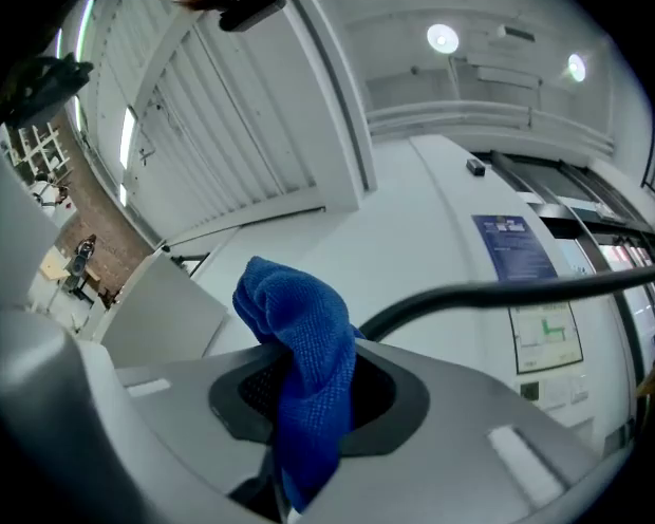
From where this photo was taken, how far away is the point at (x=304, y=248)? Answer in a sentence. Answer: It's 89.1 centimeters away.
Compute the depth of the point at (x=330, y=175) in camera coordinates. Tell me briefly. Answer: 87.2 centimeters from the camera.
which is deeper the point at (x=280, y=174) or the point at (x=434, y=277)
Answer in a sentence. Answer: The point at (x=280, y=174) lies farther out.
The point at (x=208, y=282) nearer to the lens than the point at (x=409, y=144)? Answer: yes
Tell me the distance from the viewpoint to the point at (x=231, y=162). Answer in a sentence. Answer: That's 121.3 centimeters.
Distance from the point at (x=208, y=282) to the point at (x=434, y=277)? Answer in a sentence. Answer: That's roughly 140.3 centimeters.
